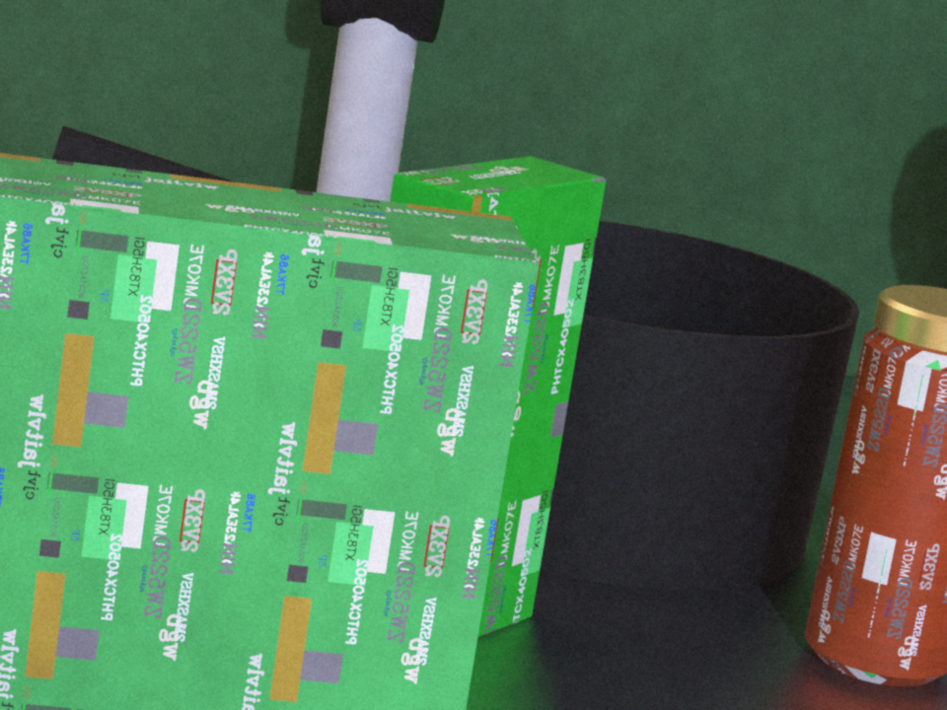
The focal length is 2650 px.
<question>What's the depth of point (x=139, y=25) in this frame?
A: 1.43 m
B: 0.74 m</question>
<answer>A</answer>
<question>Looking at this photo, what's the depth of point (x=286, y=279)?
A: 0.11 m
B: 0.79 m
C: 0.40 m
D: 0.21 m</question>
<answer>B</answer>
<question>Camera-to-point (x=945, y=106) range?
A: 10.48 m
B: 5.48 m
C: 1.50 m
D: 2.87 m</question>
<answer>C</answer>
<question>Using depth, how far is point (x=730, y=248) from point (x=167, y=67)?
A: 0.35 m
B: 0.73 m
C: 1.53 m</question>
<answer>A</answer>
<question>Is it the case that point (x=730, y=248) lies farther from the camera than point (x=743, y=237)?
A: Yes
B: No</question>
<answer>B</answer>
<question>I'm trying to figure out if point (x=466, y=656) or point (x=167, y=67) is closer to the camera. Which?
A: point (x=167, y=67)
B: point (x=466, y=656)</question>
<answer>B</answer>
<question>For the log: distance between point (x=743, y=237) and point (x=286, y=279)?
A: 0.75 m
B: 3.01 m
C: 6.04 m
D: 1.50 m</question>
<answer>A</answer>
